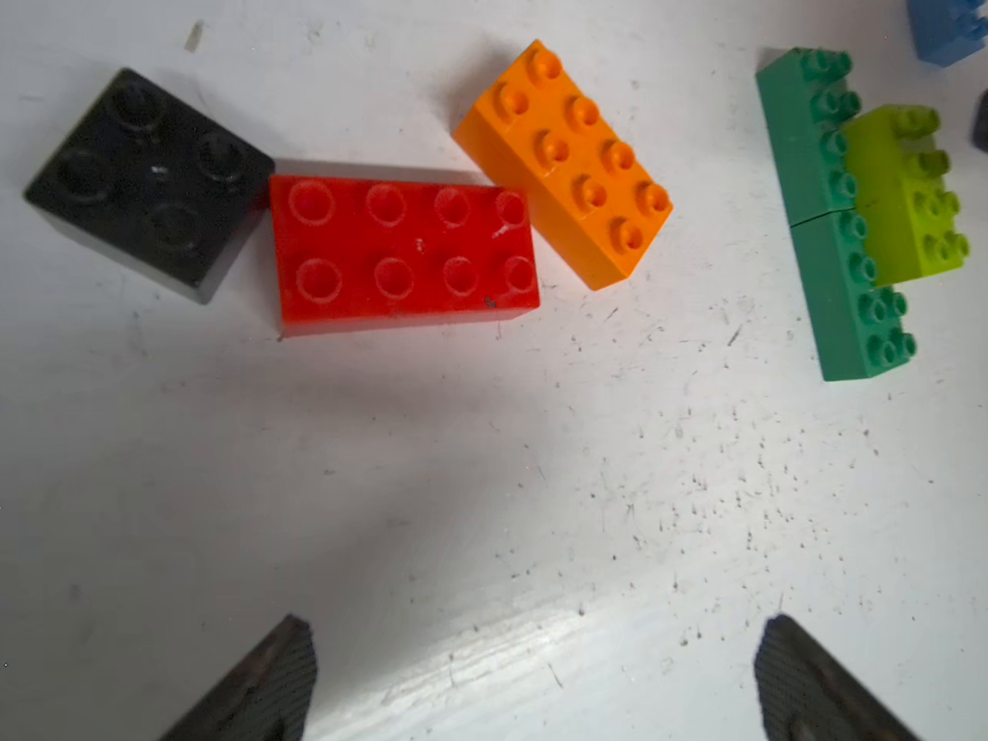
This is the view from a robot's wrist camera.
1. Exchanging the tilted orange brick near (565, 162) with the glossy black square brick near (149, 182), does the tilted orange brick near (565, 162) travel toward the image's left or right side?
[A] right
[B] left
[B] left
2. If someone named the wrong side of the glossy black square brick near (149, 182) for the red brick near (406, 251) from the camera's view, which side would a correction say: left or right?
[A] right
[B] left
[A] right
3. To carry something from the tilted orange brick near (565, 162) over to the red brick near (406, 251), which direction in the camera image does the arm travel, right or left?
[A] left
[B] right
[A] left
